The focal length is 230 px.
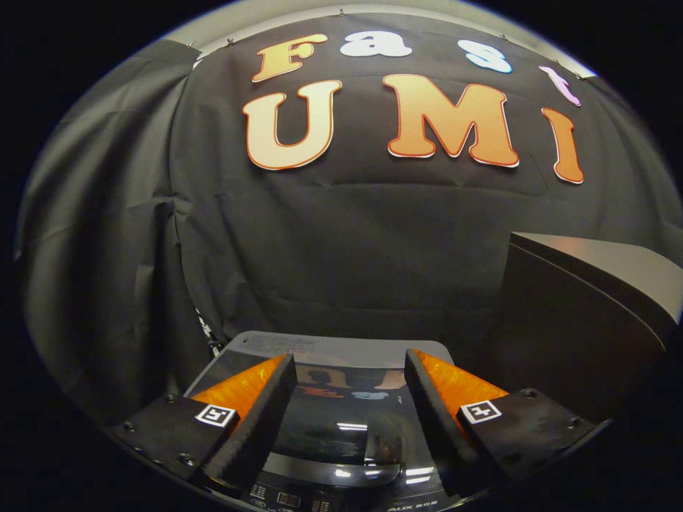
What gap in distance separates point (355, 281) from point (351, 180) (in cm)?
30.8

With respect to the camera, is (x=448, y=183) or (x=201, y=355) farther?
(x=201, y=355)

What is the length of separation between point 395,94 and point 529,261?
1.896 feet

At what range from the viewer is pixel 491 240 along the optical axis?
0.53m

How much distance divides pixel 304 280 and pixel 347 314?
0.565 ft

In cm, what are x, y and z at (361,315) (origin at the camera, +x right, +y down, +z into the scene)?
(5.6, 19.9, 66.0)

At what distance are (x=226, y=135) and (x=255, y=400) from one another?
831mm

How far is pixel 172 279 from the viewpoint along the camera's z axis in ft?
2.07

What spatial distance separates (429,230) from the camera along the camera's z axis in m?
0.56

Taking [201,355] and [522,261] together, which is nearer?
[522,261]

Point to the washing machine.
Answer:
(345, 427)

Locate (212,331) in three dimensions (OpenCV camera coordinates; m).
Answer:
(-0.475, 0.309, 0.715)

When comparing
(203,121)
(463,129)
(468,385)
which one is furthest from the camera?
(203,121)

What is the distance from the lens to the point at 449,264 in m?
0.57

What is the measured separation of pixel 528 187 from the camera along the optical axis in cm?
46.0

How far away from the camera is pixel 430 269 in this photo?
582 millimetres

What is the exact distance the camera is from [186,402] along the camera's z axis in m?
0.06

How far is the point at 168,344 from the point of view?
609 millimetres
